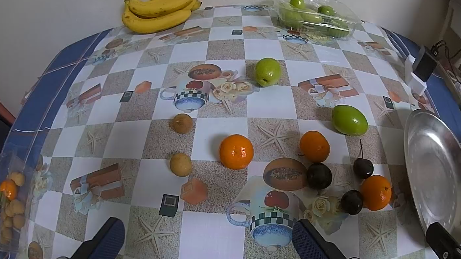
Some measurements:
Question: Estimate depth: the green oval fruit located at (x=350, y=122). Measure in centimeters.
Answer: ~19.6 cm.

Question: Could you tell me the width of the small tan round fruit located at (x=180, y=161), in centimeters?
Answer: ~2.4 cm.

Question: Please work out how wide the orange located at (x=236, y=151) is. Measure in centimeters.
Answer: ~3.6 cm.

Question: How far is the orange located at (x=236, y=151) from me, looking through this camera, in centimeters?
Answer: ~20.3 cm.

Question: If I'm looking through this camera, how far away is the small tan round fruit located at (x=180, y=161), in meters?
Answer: ~0.216 m.

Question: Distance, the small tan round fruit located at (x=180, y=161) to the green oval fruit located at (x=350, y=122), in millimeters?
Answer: ~208 mm.

